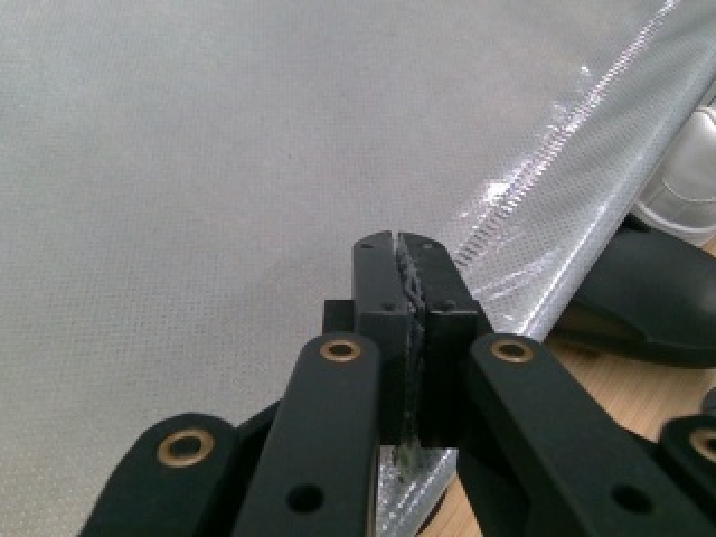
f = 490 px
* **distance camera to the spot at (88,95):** 6.2 inches
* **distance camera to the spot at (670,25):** 6.4 inches
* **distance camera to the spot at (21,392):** 5.0 inches
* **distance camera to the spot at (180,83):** 6.4 inches
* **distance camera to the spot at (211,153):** 6.1 inches
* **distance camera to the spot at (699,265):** 11.8 inches
